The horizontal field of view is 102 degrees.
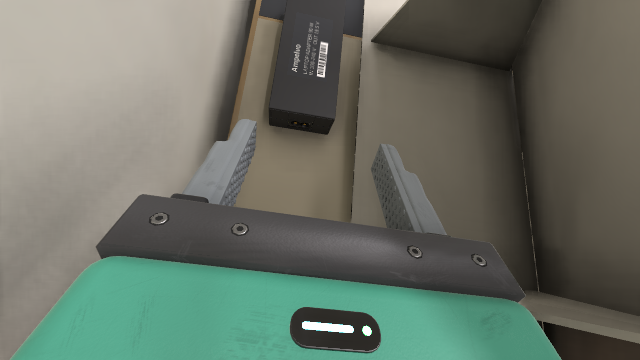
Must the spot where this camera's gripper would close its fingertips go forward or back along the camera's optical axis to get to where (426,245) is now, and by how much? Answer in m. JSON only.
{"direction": "back", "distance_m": 0.083}

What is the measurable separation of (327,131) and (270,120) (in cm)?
5.5

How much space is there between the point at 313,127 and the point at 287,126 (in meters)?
0.03

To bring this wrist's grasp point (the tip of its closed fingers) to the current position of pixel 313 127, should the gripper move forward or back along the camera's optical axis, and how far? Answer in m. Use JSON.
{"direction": "forward", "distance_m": 0.085}

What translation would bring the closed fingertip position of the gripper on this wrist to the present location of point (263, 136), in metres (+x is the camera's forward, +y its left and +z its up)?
(0.086, 0.052, 0.020)

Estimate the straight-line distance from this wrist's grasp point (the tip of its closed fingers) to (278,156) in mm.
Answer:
92

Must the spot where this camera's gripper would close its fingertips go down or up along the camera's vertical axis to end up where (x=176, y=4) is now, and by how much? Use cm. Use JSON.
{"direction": "up", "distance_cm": 7.3}

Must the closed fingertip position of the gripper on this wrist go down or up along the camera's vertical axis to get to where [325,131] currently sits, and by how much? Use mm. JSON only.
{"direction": "up", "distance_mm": 26}

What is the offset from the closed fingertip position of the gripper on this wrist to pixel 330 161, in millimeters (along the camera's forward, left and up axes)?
(91, -12, -3)

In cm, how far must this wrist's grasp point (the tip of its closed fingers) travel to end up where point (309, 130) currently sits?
9.6

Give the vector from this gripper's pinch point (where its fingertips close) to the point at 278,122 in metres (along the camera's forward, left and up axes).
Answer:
(0.082, 0.037, 0.033)

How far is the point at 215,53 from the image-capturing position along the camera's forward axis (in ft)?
0.70

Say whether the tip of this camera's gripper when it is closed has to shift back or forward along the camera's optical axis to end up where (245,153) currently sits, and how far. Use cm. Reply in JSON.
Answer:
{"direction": "back", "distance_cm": 3.3}

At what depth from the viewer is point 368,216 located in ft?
0.80

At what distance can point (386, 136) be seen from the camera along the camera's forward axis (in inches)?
10.58

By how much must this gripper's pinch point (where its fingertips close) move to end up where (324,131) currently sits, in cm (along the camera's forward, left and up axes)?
(9.0, -0.6, 2.6)

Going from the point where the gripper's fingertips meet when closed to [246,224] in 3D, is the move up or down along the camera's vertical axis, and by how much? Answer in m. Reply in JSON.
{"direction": "down", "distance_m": 0.033}

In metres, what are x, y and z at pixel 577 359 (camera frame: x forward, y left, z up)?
(0.191, -0.188, -0.131)

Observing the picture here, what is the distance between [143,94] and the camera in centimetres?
12.1
